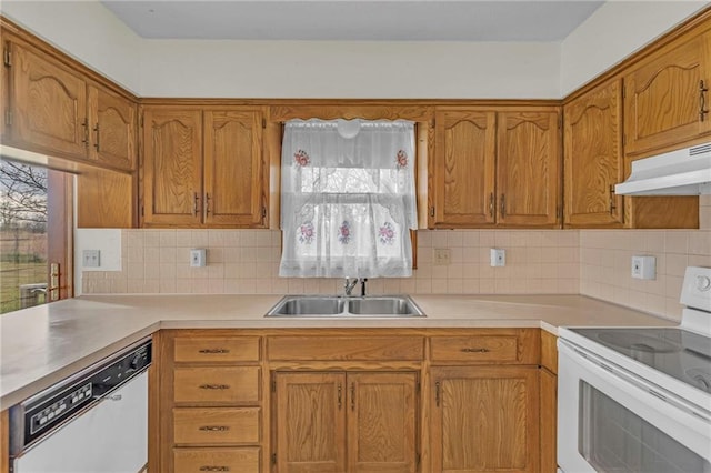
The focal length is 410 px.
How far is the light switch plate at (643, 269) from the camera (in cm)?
197.0
